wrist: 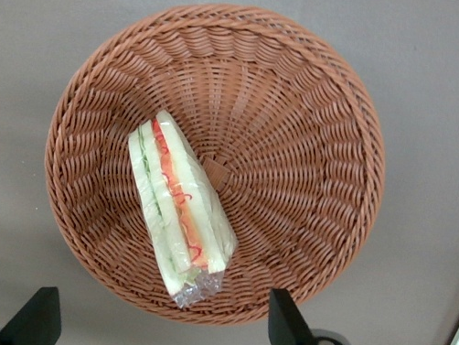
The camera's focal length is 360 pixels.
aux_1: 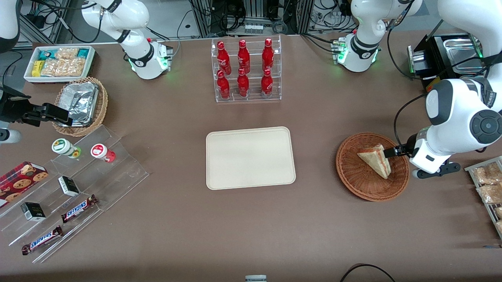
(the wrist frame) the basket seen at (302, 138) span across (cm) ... 28.7
